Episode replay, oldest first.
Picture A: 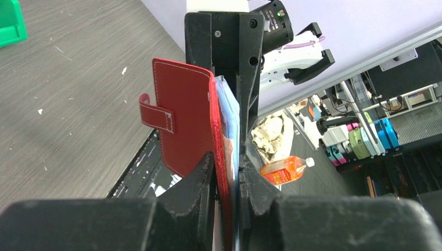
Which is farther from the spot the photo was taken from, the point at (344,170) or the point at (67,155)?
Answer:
point at (344,170)
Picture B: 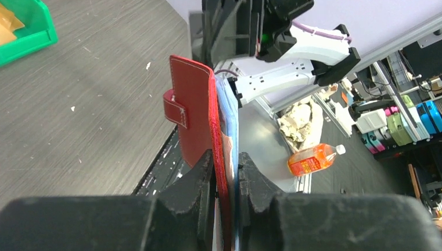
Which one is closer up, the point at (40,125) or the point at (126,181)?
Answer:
point at (40,125)
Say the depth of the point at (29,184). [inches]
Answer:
16.0
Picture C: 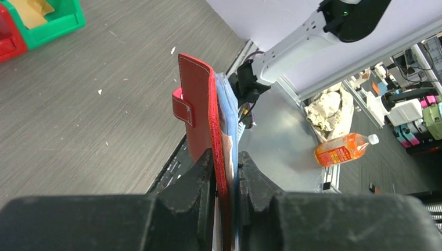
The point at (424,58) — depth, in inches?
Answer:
32.5
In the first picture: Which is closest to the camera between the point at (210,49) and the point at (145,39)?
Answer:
point at (210,49)
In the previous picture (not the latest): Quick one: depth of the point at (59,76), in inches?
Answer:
19.8
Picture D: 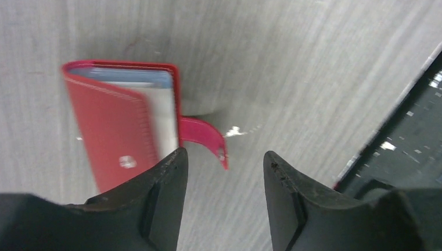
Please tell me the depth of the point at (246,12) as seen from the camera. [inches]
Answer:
5.8
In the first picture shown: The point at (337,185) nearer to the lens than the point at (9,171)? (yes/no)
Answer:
no
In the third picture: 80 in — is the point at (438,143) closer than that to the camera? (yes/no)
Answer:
no
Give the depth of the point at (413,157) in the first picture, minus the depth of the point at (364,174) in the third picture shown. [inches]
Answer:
51.2
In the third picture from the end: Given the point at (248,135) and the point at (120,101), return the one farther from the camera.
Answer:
point at (248,135)
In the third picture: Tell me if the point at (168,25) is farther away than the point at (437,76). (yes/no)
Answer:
no
